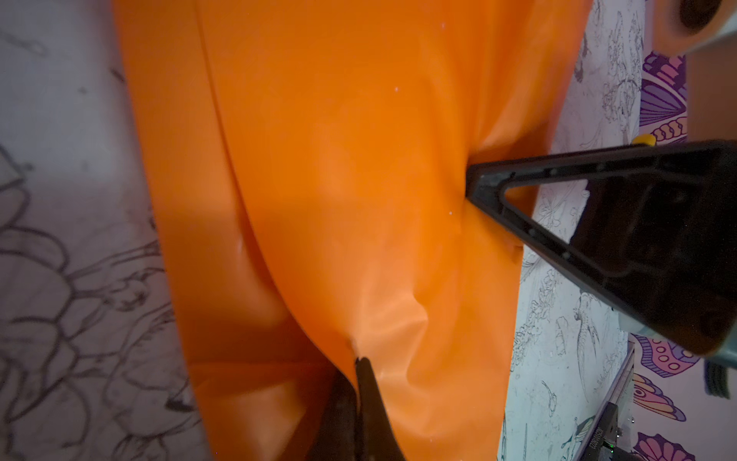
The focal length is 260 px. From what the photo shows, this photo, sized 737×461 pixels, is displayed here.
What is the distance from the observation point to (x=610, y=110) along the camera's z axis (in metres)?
0.32

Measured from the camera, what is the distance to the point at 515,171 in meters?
0.11

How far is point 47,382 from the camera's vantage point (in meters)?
0.05

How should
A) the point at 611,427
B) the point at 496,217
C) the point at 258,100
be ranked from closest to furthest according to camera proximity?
the point at 258,100 → the point at 496,217 → the point at 611,427

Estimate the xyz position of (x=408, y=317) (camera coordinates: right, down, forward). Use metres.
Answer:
(0.022, 0.035, 0.104)

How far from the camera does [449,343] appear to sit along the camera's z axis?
0.12 m

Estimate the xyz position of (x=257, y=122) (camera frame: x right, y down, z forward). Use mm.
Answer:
(-23, -23, 61)

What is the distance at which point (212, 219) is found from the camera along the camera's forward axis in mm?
64

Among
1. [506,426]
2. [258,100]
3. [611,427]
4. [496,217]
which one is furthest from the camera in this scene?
[611,427]

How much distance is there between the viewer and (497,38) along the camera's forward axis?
0.356 feet

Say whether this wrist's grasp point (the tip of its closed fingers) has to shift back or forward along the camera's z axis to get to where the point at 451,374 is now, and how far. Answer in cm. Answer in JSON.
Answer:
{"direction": "forward", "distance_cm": 2.8}

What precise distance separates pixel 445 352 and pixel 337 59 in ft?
0.39

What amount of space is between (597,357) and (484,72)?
414mm

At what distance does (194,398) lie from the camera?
6.9 centimetres

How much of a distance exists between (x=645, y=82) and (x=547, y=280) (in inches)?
21.51

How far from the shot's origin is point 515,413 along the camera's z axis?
0.630ft

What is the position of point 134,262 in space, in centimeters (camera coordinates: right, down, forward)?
(-5.1, 0.8, 6.0)

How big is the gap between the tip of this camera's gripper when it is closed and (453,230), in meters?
0.07

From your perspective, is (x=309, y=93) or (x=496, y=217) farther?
(x=496, y=217)

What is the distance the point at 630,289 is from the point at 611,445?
0.39 metres

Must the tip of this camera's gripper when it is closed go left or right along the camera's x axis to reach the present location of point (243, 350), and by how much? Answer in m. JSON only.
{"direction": "left", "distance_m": 0.030}

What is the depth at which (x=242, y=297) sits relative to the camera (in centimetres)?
7.0

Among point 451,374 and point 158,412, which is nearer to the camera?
point 158,412

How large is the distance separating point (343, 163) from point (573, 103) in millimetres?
278

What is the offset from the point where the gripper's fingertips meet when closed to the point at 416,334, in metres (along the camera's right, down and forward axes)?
(0.027, -0.008, 0.013)
